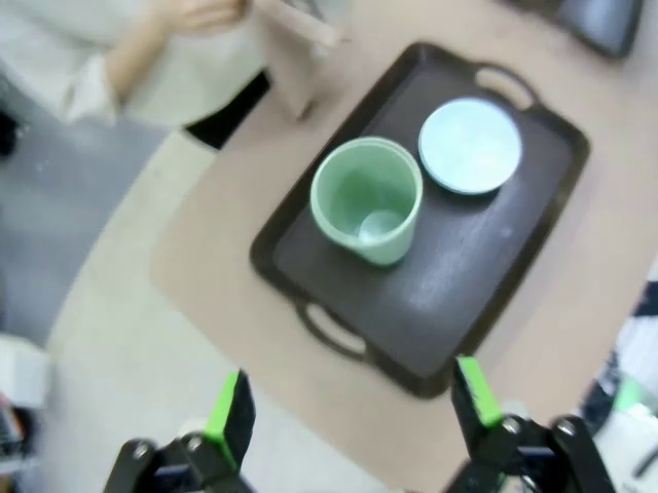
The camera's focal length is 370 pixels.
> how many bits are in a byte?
eight bits
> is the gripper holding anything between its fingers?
no, there's nothing gripped between its fingers.
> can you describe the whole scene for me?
a dark tray with handles sits on a tan surface, holding a light green cup and a round pale blue item. black gripper fingers with bright green strips reach in from the bottom. a person's hand and light-colored sleeve are blurry in the upper left.
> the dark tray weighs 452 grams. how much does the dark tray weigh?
452 grams
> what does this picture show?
it shows a robot gripper's view of a dark tray holding a green cup and a round pale blue item, with part of a person in the background.
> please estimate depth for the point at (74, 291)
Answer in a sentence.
The camera is 65 inches from the point at (74, 291).
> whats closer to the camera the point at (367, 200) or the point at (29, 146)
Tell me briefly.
the point at (367, 200)
